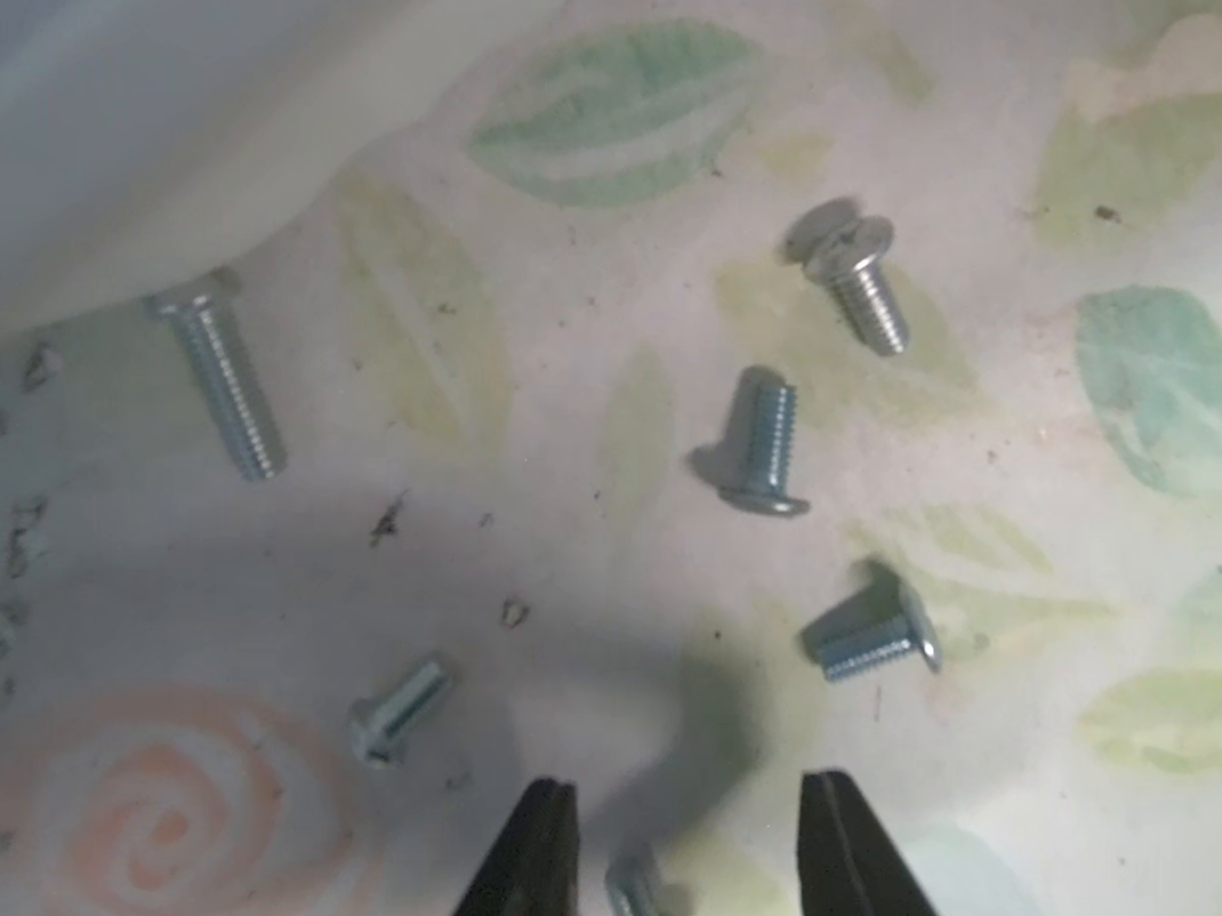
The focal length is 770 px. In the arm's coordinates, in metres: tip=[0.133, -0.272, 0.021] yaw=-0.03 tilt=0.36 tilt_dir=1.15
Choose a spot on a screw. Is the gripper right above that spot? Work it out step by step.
Screw: pixel (193, 310)
Where the gripper would land: (680, 723)
Error right in the picture ~ -0.059 m
Error up in the picture ~ 0.054 m
Picture right, in the arm's axes = (cos(yaw), sin(yaw)) = (cos(-0.03), sin(-0.03)) = (1.000, -0.030)
Picture up, in the arm's axes = (-sin(yaw), cos(yaw)) = (0.030, 1.000)
Move = error right * picture right + error up * picture up = -0.059 * (1.000, -0.030) + 0.054 * (0.030, 1.000) = (-0.057, 0.056) m
Target = tip + move = (0.133, -0.272) + (-0.057, 0.056) = (0.076, -0.216) m
Length of the move = sqrt((-0.057)**2 + 0.056**2) = 0.080 m
Lined up (within 0.02 m)? 0.080 >= 0.02, so no
